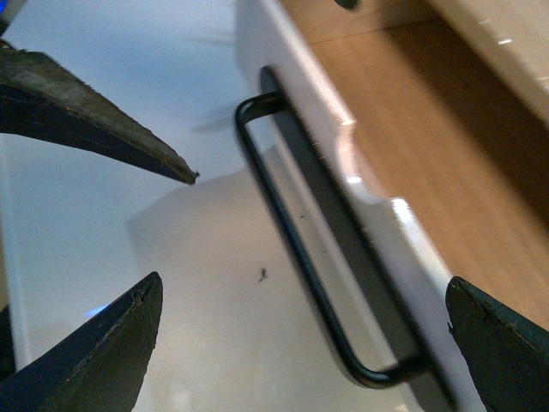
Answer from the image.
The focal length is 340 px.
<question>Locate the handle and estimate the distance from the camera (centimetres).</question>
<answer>(298, 257), 17 cm</answer>
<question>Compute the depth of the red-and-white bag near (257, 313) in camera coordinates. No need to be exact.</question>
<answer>not in frame</answer>
